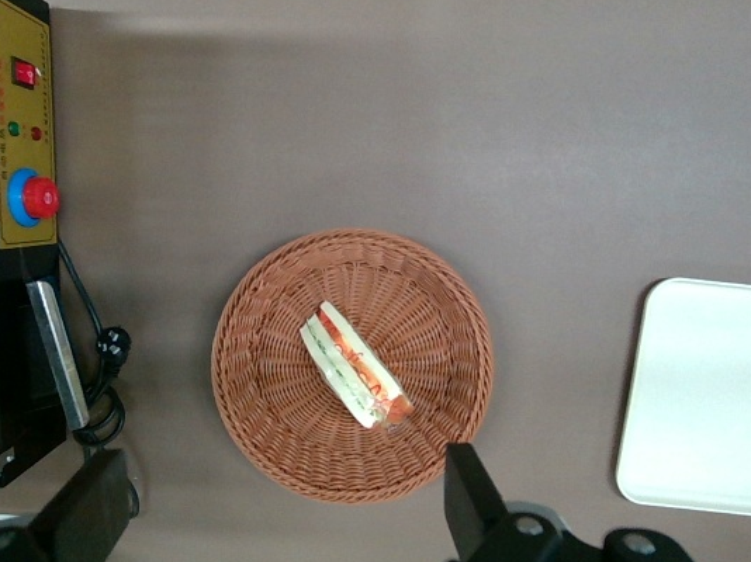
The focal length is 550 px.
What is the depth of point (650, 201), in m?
0.596
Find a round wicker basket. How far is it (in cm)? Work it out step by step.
Location: (401, 297)
Opposite edges: (213, 366), (492, 366)
Size in pixels = 492 − 213 = 279 px
Actual size ≈ 29.3 cm
Distance from the camera = focal length × actual size ÷ size in pixels = 550 × 29.3 ÷ 279 = 57.8 cm
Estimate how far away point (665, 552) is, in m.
0.097
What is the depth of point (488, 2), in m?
0.576
